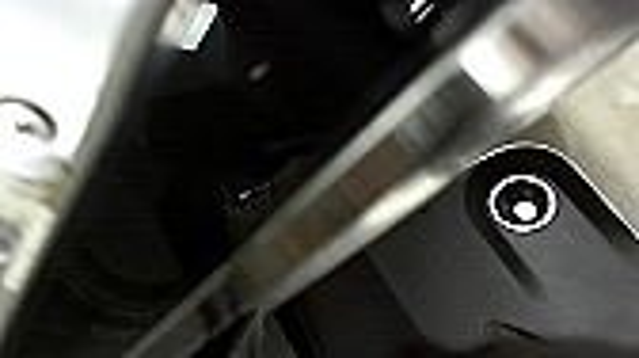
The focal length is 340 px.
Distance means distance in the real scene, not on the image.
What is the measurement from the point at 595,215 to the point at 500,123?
0.913 ft

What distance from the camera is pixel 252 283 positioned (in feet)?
0.487

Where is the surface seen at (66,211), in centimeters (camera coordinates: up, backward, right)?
(-1.1, -11.5, -8.5)

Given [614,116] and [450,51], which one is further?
[614,116]

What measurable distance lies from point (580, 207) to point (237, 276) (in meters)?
0.302

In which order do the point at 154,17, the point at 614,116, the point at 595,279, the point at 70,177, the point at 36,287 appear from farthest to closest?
the point at 614,116 → the point at 595,279 → the point at 36,287 → the point at 70,177 → the point at 154,17

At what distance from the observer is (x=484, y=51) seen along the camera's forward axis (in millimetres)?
84

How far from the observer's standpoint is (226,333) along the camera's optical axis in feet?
0.342

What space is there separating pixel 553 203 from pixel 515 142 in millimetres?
65

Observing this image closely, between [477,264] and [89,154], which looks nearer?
[89,154]

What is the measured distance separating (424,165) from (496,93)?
0.092 feet

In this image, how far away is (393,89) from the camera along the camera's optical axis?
101mm

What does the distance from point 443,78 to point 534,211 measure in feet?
0.920

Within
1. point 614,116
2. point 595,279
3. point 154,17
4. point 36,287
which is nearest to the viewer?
point 154,17

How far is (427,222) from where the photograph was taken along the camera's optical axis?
36.7 centimetres

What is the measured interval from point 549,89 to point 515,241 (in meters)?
0.282

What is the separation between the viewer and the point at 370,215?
0.379 feet

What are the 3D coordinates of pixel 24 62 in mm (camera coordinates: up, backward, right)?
(36, -107, -91)

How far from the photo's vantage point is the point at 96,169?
0.102 m

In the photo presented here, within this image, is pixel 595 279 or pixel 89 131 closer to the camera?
pixel 89 131

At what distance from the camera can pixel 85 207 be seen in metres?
0.117

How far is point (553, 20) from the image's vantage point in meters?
0.078

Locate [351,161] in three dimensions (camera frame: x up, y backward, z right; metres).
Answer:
(0.005, -0.109, 0.010)
